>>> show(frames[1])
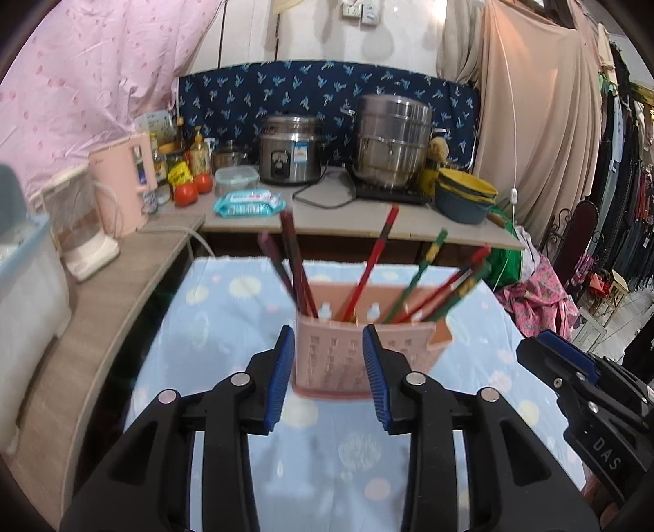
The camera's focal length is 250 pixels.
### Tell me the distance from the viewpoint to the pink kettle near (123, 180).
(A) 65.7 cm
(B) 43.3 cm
(B)

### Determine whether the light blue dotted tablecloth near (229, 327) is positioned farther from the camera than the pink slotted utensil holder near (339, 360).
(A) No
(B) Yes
(B)

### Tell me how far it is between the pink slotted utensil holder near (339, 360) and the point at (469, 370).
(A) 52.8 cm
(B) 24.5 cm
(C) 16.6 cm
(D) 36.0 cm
(B)

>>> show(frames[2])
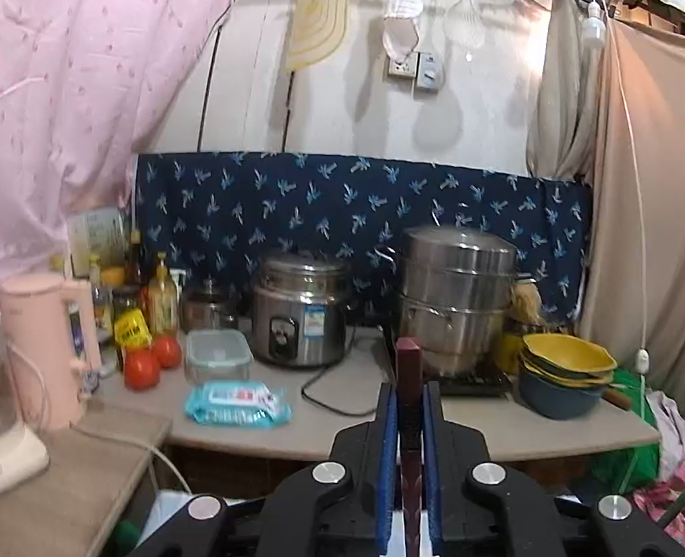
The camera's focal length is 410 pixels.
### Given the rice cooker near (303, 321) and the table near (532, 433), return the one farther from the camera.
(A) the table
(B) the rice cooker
(B)

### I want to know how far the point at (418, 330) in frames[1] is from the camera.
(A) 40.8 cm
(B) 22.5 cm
(B)

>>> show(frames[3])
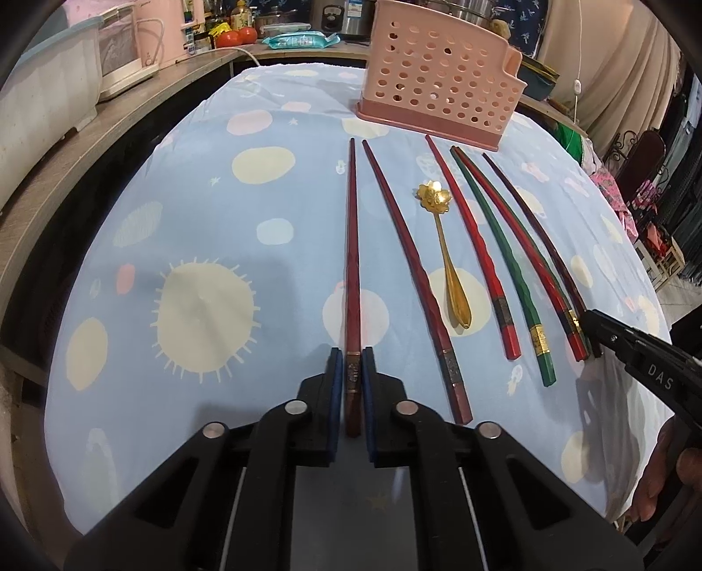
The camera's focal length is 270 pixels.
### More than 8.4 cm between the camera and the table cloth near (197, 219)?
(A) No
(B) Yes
(B)

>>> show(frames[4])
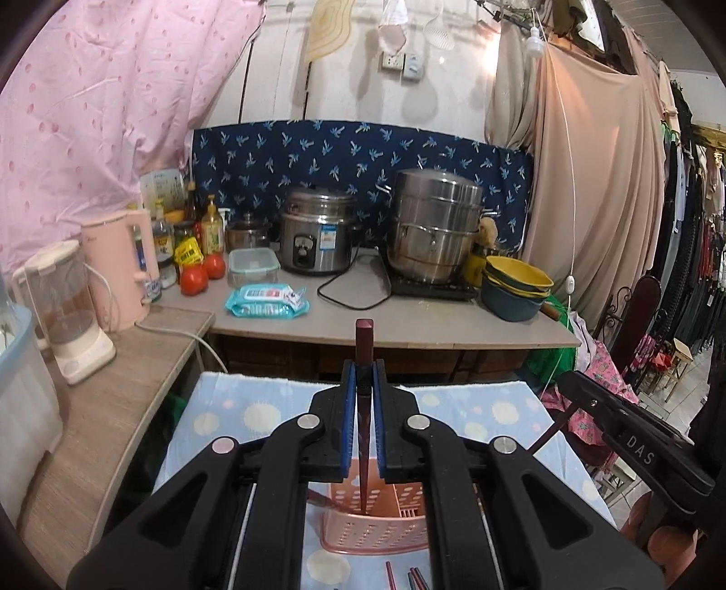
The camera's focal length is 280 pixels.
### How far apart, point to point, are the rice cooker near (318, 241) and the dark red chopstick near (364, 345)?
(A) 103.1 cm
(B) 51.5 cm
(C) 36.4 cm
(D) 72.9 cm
(D)

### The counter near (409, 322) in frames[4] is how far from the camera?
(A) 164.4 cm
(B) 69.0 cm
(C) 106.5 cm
(B)

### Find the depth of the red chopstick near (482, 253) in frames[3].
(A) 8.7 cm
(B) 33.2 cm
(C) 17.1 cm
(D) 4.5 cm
(C)

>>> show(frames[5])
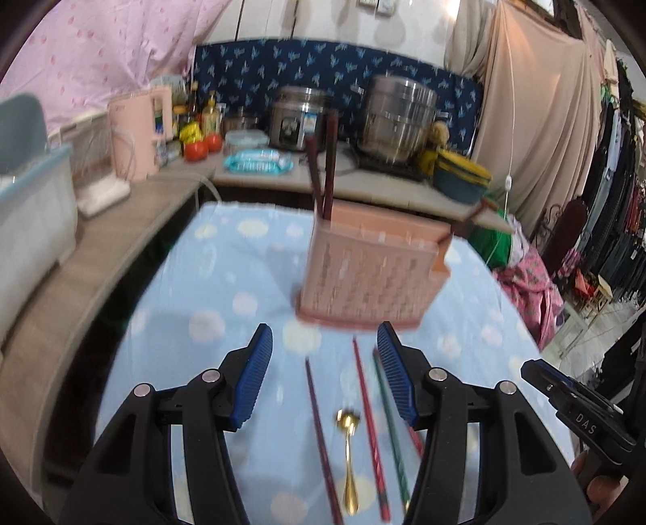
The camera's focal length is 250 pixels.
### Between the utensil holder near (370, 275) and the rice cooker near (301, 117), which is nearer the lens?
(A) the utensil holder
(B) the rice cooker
(A)

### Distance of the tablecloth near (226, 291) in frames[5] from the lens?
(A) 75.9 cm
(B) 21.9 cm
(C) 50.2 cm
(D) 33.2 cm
(D)

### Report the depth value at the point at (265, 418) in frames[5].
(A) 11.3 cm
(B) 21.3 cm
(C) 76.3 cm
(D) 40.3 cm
(B)

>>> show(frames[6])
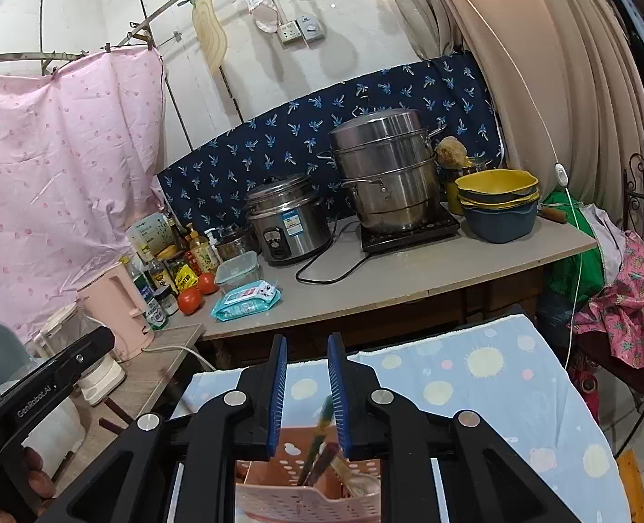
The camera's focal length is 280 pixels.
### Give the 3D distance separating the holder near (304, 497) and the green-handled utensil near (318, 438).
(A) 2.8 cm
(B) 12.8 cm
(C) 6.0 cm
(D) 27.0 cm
(C)

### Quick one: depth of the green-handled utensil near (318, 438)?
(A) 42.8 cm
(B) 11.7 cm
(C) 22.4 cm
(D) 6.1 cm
(C)

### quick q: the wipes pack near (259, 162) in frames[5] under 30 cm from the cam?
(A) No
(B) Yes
(A)

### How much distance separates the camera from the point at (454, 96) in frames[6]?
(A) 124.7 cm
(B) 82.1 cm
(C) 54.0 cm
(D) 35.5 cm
(B)

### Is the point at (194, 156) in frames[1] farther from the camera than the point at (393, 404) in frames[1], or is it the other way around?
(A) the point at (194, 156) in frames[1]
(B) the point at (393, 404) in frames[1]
(A)

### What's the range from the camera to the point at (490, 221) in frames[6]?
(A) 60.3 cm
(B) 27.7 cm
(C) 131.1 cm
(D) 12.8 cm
(A)

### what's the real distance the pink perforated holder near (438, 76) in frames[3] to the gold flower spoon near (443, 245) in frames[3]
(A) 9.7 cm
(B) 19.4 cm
(B)

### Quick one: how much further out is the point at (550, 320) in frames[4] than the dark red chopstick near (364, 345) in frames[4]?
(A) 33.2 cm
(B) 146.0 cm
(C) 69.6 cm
(C)

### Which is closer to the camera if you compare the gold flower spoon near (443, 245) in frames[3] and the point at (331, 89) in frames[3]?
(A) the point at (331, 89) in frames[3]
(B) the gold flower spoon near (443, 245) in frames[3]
(B)

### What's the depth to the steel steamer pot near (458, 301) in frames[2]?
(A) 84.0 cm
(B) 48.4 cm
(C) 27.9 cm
(A)

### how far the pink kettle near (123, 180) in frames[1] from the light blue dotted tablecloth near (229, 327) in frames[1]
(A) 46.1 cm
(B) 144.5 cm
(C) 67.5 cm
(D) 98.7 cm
(A)

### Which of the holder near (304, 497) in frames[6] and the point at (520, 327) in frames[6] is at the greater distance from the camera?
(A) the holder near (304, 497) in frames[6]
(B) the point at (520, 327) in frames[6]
(B)

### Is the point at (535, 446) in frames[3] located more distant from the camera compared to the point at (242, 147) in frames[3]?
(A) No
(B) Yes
(A)

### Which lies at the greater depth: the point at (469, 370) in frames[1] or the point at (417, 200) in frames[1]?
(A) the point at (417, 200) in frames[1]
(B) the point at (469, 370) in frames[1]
(A)

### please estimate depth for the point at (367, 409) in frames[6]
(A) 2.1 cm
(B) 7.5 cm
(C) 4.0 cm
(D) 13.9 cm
(B)

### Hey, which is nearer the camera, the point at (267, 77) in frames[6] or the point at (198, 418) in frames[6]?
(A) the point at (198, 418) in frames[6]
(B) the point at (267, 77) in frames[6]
(A)

